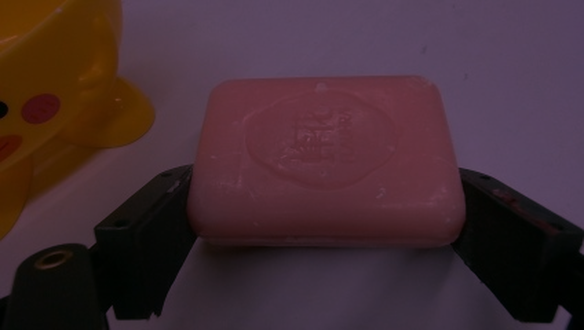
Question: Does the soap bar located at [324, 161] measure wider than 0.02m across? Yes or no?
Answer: Yes.

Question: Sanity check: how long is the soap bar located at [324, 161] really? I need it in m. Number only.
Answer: 0.07

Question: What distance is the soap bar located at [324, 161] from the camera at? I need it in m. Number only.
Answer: 0.08

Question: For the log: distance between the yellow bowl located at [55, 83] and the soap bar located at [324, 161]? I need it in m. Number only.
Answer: 0.08

